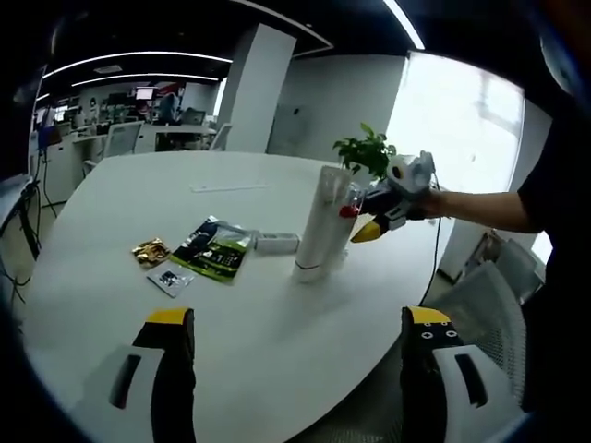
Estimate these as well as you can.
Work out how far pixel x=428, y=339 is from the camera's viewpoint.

Estimated at 67 millimeters.

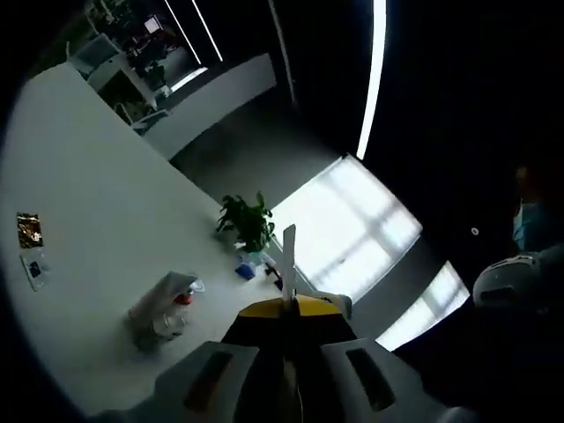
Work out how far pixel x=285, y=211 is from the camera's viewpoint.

Estimated at 2764 millimeters.

